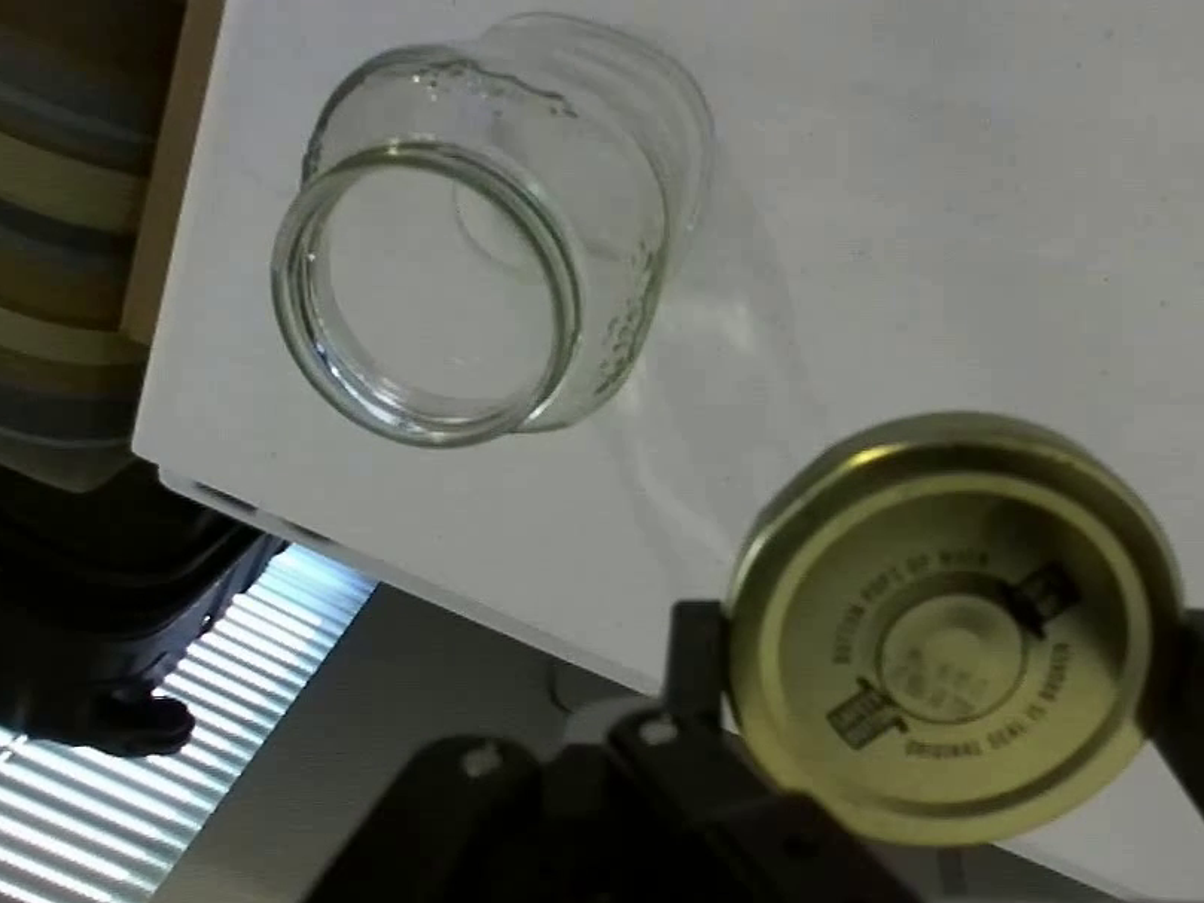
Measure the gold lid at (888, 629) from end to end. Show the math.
True size: about 6.2 cm
Endpoints: (729, 629), (1173, 629)
Apparent size = 1173 - 729 = 444 px
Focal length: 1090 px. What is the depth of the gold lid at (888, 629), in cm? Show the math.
Depth = focal length * true size / apparent size = 1090 * 6.2 / 444 = 15.2 cm
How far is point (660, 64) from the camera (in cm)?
32.9
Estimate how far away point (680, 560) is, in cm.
43.7
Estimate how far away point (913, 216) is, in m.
0.362
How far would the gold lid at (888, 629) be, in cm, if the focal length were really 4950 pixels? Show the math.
Depth = focal length * true size / apparent size = 4950 * 6.2 / 444 = 69.1 cm
